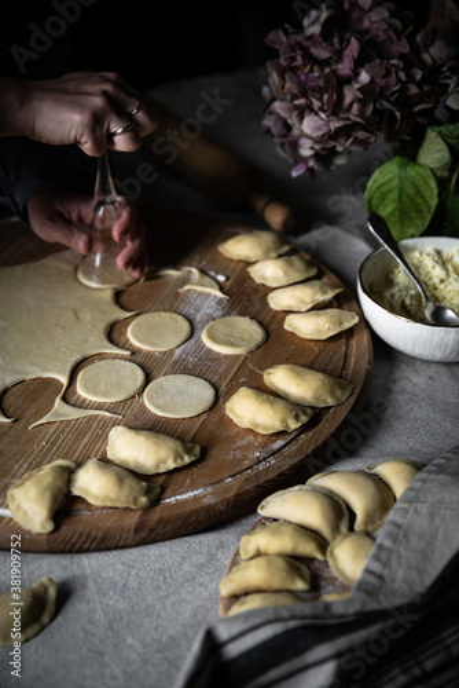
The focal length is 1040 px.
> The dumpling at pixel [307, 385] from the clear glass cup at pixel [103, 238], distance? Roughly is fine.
272 mm
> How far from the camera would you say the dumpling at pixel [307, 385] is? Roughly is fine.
873 mm
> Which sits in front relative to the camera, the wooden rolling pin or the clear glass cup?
the clear glass cup
